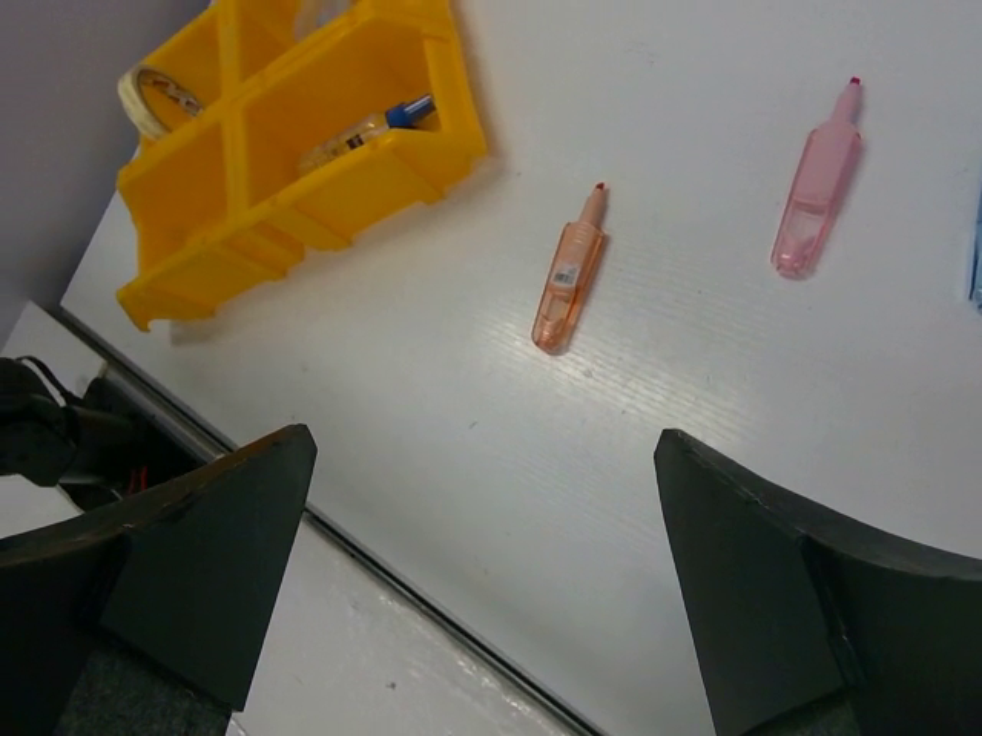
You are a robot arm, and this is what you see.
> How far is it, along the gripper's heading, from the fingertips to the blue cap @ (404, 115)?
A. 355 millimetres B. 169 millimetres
A
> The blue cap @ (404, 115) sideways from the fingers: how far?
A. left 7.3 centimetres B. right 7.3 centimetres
A
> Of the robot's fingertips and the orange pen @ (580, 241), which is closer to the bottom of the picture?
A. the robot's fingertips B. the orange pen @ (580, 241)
A
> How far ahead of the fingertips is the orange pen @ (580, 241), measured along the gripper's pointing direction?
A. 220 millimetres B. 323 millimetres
A
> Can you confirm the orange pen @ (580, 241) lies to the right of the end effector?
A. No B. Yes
B
